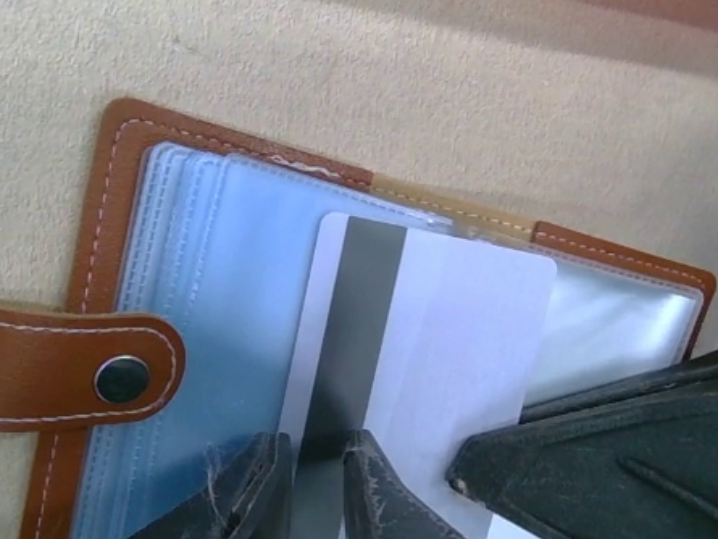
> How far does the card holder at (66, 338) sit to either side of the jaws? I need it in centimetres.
4.0 centimetres left
